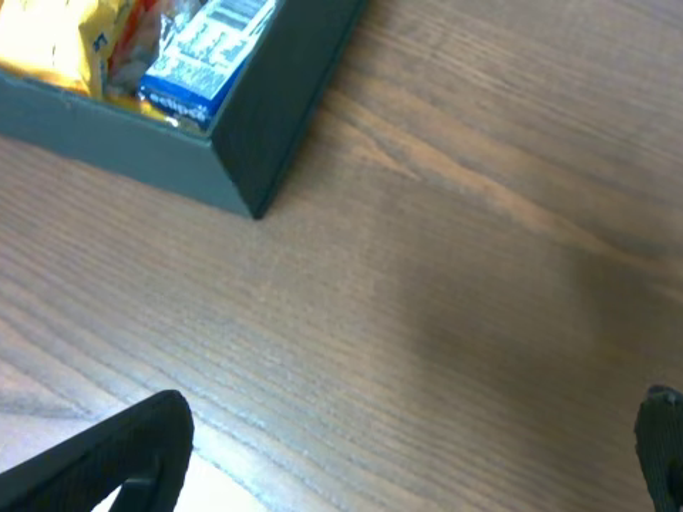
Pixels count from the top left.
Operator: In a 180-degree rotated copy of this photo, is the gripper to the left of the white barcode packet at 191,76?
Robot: yes
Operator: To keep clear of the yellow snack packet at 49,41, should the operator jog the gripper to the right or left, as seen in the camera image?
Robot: right
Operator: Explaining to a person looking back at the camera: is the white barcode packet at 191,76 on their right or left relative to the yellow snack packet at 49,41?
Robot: left
